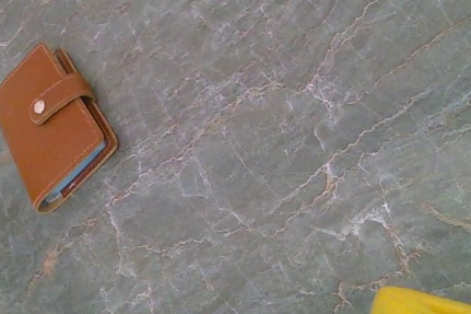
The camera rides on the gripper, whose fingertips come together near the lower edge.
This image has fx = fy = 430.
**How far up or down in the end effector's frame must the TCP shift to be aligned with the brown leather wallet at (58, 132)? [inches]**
down 1.8 inches

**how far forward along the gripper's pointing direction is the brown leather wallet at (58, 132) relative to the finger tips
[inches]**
7.7 inches

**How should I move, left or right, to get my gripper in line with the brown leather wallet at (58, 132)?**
left

